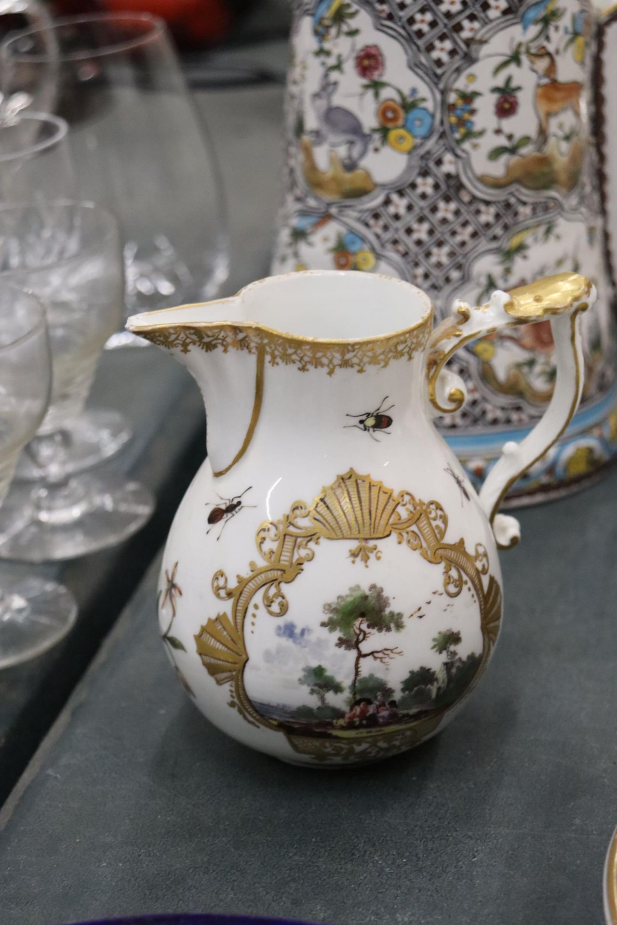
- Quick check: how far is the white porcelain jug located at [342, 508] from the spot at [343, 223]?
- 20.2 centimetres
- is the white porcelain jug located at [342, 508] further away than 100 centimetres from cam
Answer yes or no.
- no
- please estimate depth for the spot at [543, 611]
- 65.5 centimetres
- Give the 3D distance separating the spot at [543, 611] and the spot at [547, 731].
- 7.7 centimetres
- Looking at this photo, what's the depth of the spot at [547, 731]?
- 58.6 centimetres
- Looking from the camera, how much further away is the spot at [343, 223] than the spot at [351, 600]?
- 17.5 centimetres
